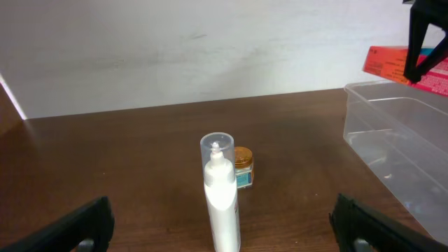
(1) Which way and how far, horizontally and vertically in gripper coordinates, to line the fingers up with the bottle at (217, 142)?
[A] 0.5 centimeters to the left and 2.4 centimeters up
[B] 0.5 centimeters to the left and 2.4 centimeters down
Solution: [B]
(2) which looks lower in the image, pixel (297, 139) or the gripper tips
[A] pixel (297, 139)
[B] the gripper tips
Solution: [B]
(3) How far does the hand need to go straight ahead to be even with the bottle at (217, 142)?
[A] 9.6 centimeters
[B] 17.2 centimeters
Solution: [A]
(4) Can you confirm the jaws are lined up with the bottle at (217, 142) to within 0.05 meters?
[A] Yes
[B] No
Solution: [A]
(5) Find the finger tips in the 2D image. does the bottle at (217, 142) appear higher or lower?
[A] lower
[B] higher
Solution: [B]
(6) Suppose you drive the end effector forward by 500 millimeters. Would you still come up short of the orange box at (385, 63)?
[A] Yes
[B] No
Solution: [B]
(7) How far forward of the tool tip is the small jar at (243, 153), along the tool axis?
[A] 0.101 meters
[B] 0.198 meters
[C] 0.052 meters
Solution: [B]
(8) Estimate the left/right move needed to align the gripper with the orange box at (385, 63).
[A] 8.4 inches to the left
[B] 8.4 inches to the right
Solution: [B]
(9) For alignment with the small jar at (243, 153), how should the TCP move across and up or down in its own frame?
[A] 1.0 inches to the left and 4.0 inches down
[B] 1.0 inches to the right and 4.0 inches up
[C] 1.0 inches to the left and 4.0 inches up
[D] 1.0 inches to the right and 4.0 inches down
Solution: [D]
